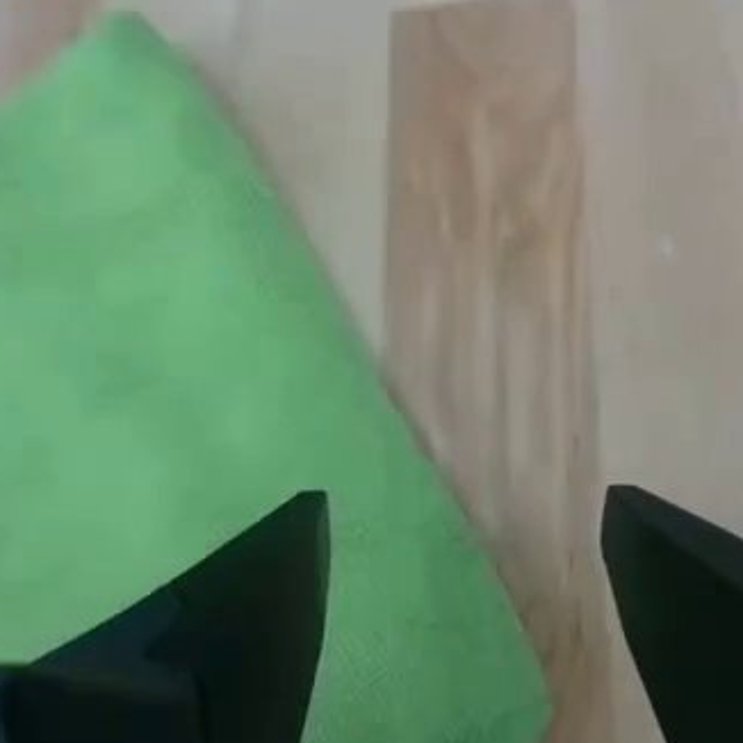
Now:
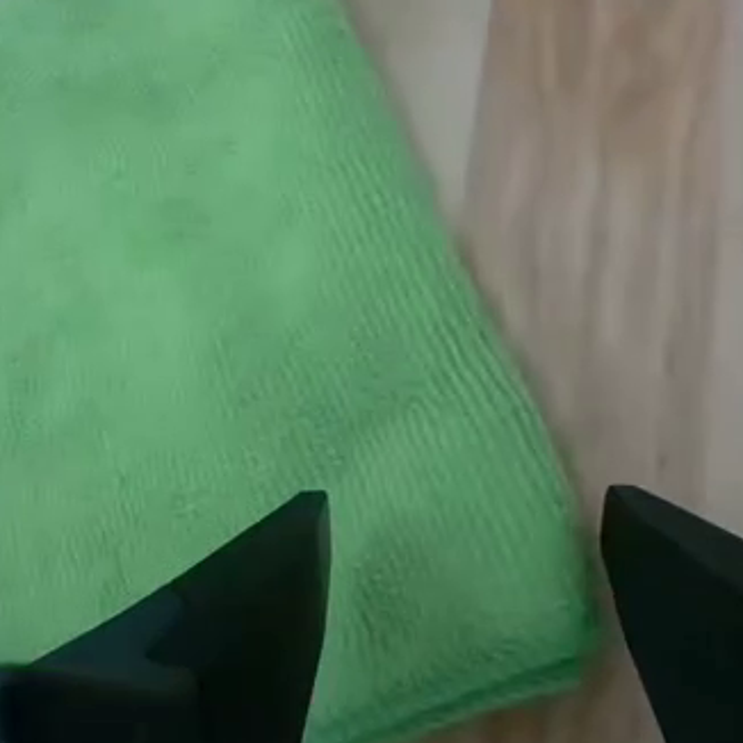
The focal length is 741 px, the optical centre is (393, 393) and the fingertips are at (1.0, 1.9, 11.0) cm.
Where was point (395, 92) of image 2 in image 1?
[315, 250]
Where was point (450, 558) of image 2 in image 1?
[417, 670]
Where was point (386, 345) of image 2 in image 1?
[338, 487]
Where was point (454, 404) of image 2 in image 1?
[405, 535]
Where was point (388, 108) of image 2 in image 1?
[310, 262]
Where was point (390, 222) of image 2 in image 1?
[331, 373]
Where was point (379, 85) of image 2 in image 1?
[299, 241]
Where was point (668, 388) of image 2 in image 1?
[570, 510]
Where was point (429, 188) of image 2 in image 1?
[358, 339]
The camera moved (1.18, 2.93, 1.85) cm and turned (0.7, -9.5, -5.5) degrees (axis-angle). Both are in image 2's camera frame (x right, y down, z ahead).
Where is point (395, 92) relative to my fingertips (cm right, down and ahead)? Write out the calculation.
Match in image 1: (315, 250)
Lens distortion: small
With the camera's turn undone = (315, 250) rotated by (-0.7, 9.5, 5.5) degrees = (452, 259)
Shift in y = 259 - 92 = 167 px
Pixels from centre = 259 - 393 = -134 px
Depth = (focal length * move down - pixels from centre * move ahead) / shift = (741 * 2.93 - (-134) * 1.85) / 167 = (2171.13 - (-247.9)) / 167 = 2419.03 / 167 = 14.5 cm
Right of the camera = (x - centre x) * depth / focal length = (395 - 393) * 14.5 / 741 = 0.0 cm
Down from the camera = (y - centre y) * depth / focal length = (92 - 393) * 14.5 / 741 = -5.9 cm
Offset = (right, down, depth) - fingertips = (0.0, -5.9, 14.5) - (1.0, 1.9, 11.0) = (-1.0, -7.8, 3.5) cm
Between the fingers? no
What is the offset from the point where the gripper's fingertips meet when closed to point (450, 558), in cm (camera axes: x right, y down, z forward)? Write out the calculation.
Match in image 1: (417, 670)
Lens distortion: small
With the camera's turn undone = (417, 670) rotated by (-0.7, 9.5, 5.5) degrees = (514, 692)
Shift in y = 692 - 558 = 134 px
Pixels from centre = 692 - 393 = 299 px
Depth = (focal length * move down - pixels from centre * move ahead) / shift = (741 * 2.93 - 299 * 1.85) / 134 = (2171.13 - 553.15) / 134 = 1617.98 / 134 = 12.1 cm
Right of the camera = (x - centre x) * depth / focal length = (450 - 393) * 12.1 / 741 = 0.9 cm
Down from the camera = (y - centre y) * depth / focal length = (558 - 393) * 12.1 / 741 = 2.7 cm
Offset = (right, down, depth) - fingertips = (0.9, 2.7, 12.1) - (1.0, 1.9, 11.0) = (-0.1, 0.8, 1.1) cm
Between the fingers? maybe
